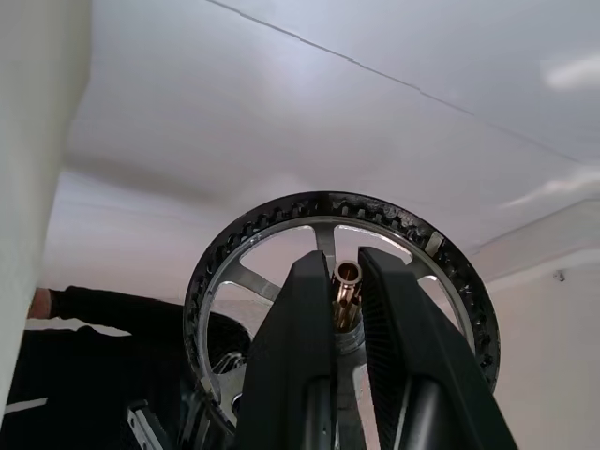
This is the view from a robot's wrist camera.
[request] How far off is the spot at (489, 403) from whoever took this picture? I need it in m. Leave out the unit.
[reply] 0.060
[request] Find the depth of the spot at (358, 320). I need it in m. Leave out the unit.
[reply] 0.100
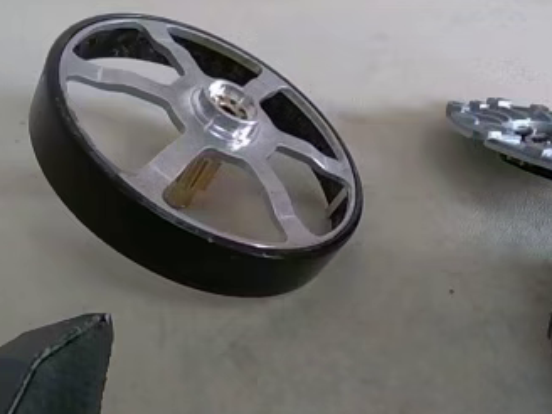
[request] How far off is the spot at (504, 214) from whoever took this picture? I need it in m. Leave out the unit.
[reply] 0.207
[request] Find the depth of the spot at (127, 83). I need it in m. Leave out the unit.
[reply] 0.157
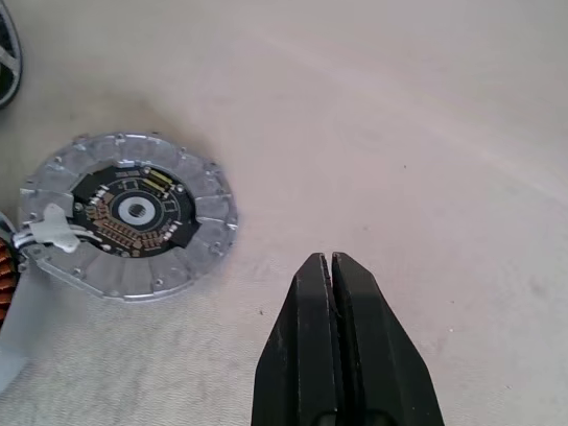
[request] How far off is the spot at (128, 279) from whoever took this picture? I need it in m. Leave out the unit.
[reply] 0.167
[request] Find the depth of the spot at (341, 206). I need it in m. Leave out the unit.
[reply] 0.211
